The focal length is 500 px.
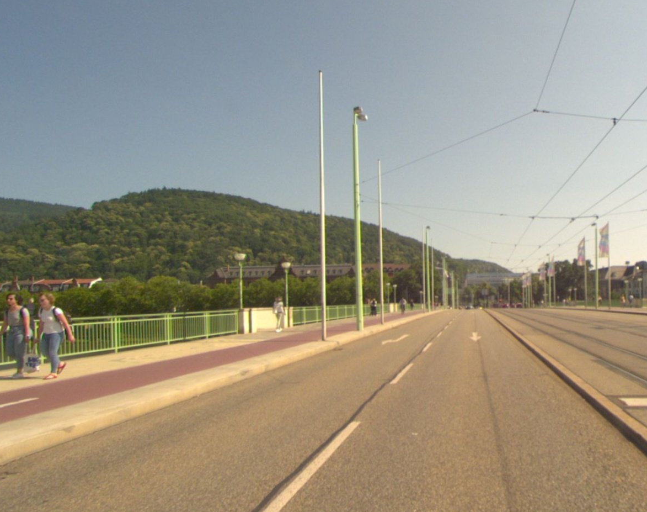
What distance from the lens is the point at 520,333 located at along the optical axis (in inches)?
774

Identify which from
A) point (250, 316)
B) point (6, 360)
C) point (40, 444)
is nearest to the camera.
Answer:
point (40, 444)

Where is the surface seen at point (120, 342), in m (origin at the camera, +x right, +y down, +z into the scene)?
(-5.45, 2.56, 16.57)

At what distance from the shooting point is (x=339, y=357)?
1590cm

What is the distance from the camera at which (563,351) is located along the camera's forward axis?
12.6 meters

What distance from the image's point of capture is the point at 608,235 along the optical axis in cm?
5011

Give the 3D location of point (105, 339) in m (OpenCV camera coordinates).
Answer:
(-5.61, 2.37, 15.96)

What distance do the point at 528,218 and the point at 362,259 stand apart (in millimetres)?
8331

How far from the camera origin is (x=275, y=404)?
29.0 ft

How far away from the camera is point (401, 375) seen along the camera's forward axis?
36.4 feet

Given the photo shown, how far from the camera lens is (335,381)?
10.9m

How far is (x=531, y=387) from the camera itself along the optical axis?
836cm

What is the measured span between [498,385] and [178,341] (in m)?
13.1

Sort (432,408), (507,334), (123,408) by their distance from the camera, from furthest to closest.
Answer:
(507,334), (123,408), (432,408)

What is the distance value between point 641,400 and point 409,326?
24.8 metres

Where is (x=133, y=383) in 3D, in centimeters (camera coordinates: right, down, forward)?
(-352, 256, 1127)

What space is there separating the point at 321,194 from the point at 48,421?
12.7 m

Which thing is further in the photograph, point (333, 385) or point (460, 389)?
point (333, 385)

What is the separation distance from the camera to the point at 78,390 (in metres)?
10.8

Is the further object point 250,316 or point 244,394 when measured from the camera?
point 250,316

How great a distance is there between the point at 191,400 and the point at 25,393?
312cm

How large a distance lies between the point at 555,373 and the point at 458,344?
8.43 m

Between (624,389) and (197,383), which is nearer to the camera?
(624,389)
